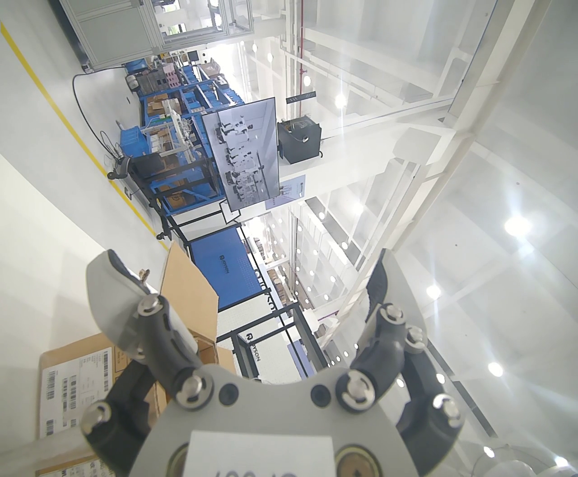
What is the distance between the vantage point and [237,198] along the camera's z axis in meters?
3.095

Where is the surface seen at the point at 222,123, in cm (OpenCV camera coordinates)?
(-57.4, -128.0, 229.4)

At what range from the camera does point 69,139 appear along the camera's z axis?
5.035 feet

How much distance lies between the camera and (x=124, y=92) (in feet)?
11.433

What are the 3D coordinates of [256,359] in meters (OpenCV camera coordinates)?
(-0.261, 1.576, 2.879)

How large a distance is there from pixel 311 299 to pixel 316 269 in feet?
3.484

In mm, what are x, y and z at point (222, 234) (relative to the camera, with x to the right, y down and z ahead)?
(-983, -144, 3960)

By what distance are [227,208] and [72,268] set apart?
10.043 feet

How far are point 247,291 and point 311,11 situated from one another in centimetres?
516.9

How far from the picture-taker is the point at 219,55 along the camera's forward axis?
4.969m

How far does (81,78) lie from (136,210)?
1.419 meters

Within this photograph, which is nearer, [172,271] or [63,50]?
[172,271]

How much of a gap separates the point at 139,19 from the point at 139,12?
0.055 m

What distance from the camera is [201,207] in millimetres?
3320

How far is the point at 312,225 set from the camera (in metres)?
6.457

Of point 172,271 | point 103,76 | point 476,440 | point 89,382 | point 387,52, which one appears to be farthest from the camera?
point 476,440

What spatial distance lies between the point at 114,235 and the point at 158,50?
1.960m

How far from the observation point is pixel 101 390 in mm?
241

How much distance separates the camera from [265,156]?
9.268ft

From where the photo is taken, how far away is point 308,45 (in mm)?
4153

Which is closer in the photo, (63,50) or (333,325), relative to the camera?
(63,50)

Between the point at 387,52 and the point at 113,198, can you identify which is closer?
the point at 113,198

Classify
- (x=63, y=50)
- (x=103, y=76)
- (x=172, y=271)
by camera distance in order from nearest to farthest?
(x=172, y=271) < (x=63, y=50) < (x=103, y=76)
